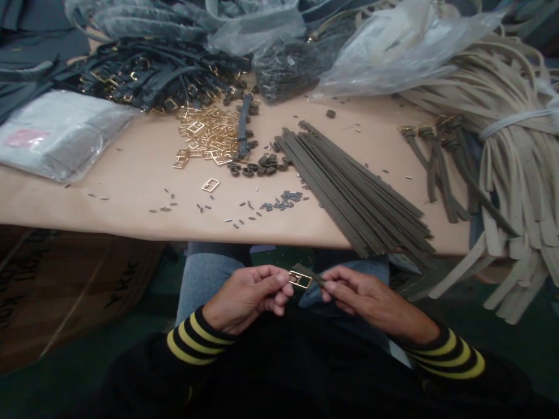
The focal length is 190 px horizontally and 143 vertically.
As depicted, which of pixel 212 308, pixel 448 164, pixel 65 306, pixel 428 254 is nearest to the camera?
pixel 212 308

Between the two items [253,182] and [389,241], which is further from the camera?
[253,182]

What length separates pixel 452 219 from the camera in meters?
0.305

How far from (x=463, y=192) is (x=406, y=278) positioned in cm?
62.2

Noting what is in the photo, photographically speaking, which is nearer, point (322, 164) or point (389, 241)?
point (389, 241)

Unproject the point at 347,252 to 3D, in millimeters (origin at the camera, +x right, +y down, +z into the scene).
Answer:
(111, 95, 319)

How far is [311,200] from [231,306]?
0.215 meters

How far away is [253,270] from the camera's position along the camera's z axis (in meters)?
0.235

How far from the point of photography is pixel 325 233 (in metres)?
0.278

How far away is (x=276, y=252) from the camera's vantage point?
1.005 m

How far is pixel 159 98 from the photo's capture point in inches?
14.00

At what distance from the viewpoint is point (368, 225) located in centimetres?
28.5

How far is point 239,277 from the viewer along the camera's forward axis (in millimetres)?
223

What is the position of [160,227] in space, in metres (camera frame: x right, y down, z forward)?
(-0.174, 0.035, 0.268)

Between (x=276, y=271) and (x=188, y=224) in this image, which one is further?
(x=188, y=224)

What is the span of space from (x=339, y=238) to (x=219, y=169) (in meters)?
0.244

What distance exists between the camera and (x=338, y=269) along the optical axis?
246mm

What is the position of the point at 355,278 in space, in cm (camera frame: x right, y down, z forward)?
(8.9, 10.9, 23.0)

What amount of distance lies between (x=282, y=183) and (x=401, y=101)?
1.250ft

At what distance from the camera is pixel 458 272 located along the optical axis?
0.920ft

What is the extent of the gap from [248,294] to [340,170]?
27.4 centimetres

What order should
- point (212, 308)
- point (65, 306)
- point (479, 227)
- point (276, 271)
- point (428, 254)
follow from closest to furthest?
1. point (212, 308)
2. point (276, 271)
3. point (428, 254)
4. point (479, 227)
5. point (65, 306)

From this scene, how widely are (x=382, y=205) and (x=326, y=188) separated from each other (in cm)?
9.1
